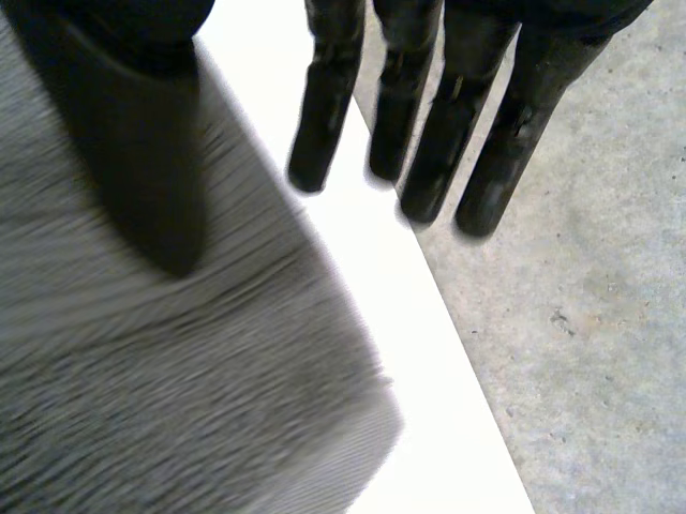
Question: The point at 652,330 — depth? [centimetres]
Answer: 39.7

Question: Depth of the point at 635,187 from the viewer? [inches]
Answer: 15.5

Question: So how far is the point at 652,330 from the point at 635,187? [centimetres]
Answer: 13.6

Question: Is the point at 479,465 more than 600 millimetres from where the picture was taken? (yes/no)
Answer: no

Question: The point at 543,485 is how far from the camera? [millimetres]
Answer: 454

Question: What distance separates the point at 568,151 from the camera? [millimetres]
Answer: 418

